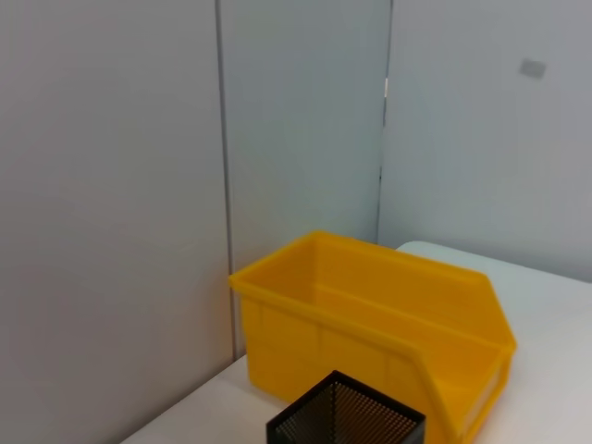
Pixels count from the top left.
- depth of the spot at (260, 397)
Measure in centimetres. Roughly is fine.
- 53 centimetres
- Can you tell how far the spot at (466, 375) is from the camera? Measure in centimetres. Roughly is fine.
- 53 centimetres
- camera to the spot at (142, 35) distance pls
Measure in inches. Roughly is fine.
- 16 inches
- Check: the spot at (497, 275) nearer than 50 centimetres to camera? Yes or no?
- no
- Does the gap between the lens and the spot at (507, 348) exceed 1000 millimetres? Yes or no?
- no
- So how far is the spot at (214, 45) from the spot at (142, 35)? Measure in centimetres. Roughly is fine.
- 8 centimetres
